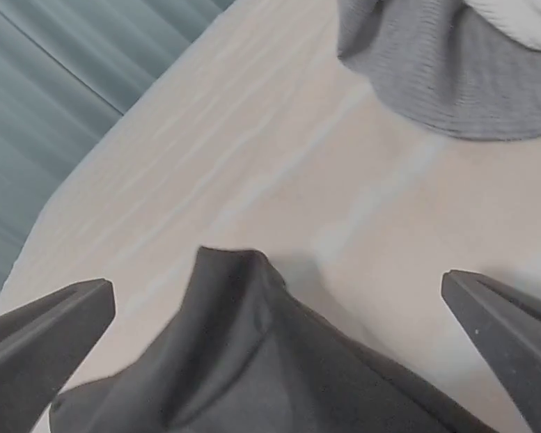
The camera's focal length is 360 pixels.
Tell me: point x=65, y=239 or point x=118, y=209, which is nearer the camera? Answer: point x=118, y=209
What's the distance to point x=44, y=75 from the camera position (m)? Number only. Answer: 1.222
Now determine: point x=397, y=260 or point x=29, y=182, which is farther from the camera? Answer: point x=29, y=182
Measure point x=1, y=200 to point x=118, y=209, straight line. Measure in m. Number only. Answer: 1.658
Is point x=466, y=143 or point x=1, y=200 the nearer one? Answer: point x=466, y=143
